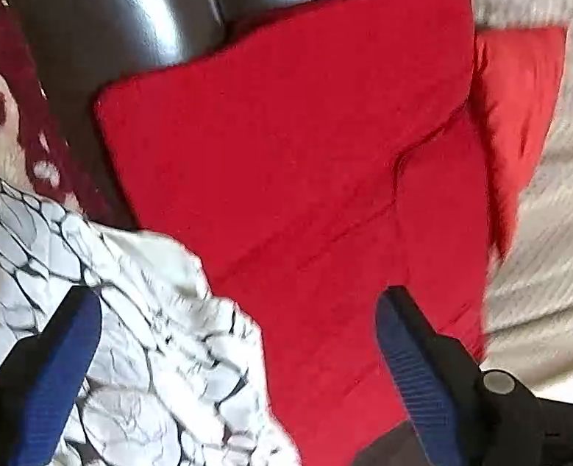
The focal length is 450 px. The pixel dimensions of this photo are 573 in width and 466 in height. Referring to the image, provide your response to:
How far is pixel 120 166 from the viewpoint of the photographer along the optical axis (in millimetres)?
349

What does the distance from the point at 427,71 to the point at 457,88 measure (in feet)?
0.295

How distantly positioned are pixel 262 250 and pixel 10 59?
12.17 inches

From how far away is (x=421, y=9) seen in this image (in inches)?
18.80

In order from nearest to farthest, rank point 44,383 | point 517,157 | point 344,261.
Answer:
point 44,383 → point 344,261 → point 517,157

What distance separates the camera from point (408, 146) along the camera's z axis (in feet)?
1.869

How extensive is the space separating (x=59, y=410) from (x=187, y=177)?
0.315 meters

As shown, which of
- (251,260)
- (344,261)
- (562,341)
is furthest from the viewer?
(562,341)

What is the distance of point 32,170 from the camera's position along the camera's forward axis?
23.9 centimetres

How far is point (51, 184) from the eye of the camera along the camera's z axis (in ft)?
0.833

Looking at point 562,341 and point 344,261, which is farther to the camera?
point 562,341

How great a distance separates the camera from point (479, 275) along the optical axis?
2.642 ft

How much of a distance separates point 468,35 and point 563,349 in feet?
4.850

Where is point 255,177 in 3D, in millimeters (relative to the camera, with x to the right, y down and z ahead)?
(-29, -52, 427)

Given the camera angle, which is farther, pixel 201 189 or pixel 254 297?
pixel 254 297

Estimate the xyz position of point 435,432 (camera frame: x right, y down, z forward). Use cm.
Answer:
(3.2, 4.3, 8.7)

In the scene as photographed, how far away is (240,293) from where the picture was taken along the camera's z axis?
0.477 meters

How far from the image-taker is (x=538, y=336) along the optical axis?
4.603 feet

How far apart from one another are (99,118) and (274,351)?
35.0 centimetres

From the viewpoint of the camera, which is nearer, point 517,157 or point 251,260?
point 251,260

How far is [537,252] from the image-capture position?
1177mm

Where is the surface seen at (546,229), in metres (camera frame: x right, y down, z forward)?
(0.736, 0.013, 1.130)

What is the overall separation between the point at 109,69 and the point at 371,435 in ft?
2.695
